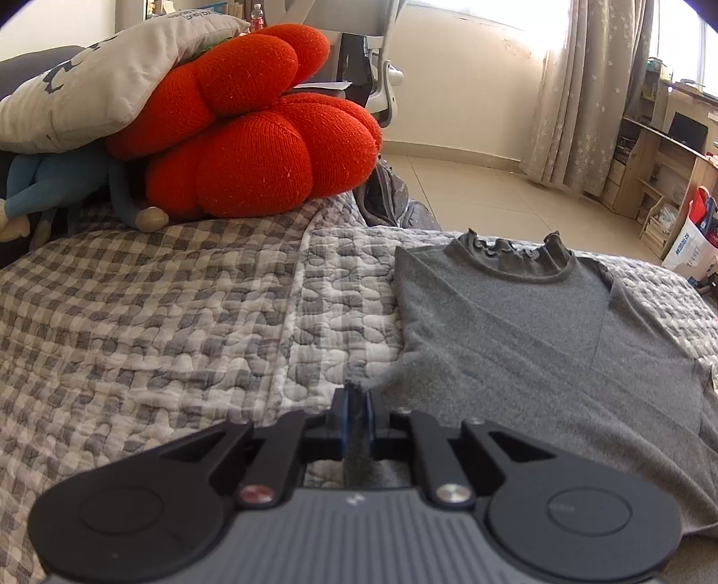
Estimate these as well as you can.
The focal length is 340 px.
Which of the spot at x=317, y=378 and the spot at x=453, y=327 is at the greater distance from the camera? spot at x=453, y=327
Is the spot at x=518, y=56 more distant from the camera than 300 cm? no
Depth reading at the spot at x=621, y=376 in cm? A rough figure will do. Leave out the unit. 20
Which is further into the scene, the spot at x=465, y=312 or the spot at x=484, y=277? spot at x=484, y=277
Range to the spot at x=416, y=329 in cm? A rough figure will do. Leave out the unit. 23
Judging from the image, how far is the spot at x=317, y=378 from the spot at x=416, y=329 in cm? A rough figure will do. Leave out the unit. 8
